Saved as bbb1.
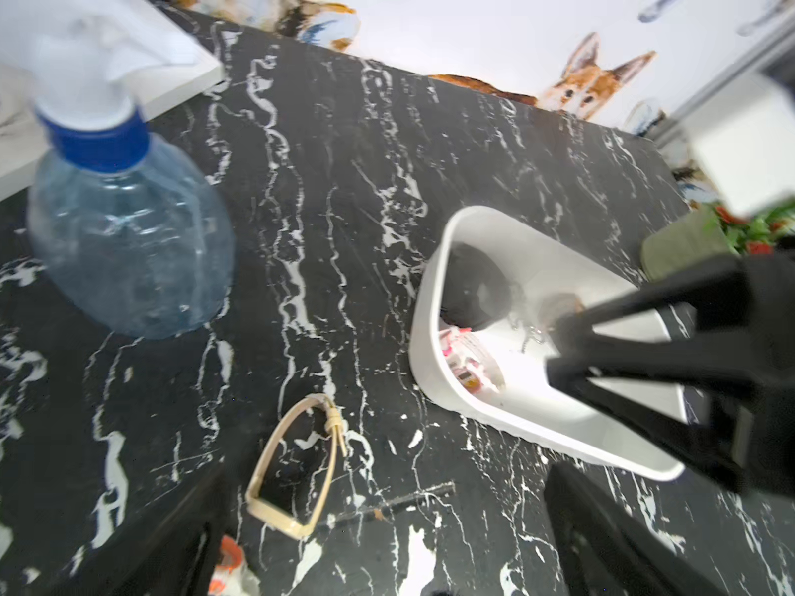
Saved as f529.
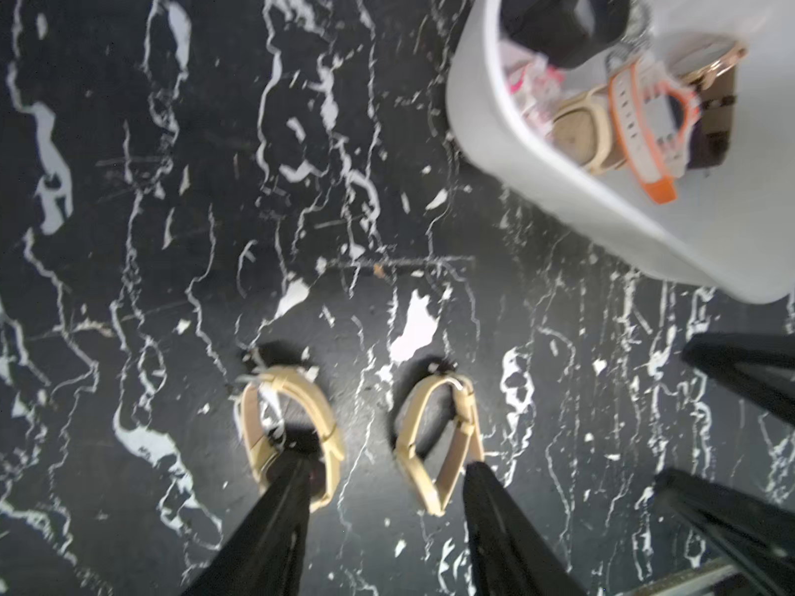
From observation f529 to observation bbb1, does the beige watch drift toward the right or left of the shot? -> left
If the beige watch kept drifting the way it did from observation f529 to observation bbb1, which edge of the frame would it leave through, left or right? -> left
